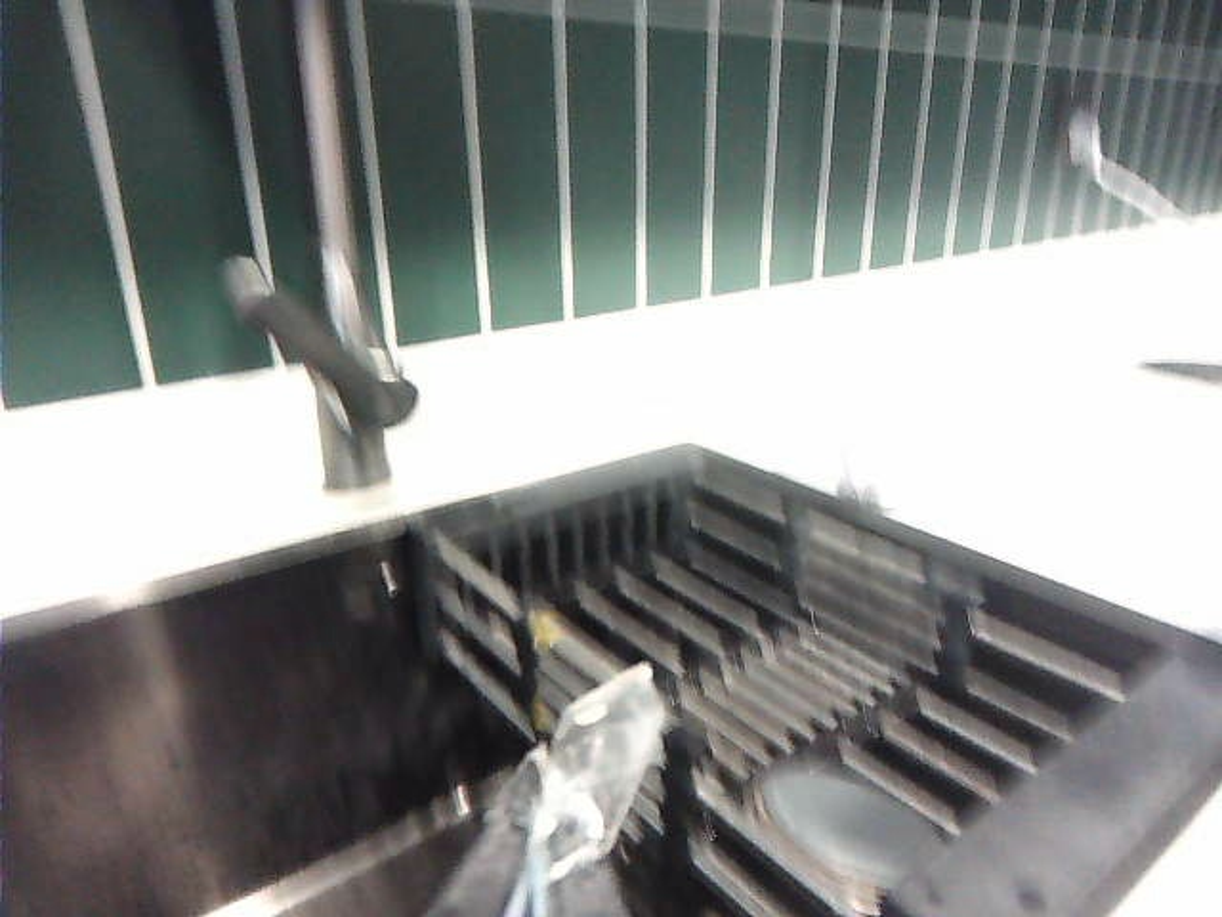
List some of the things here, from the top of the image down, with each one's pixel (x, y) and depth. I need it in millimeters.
dark kitchen sink: [871, 713], 447 mm
black dish rack: [1051, 740], 407 mm
grey round lid: [841, 820], 350 mm

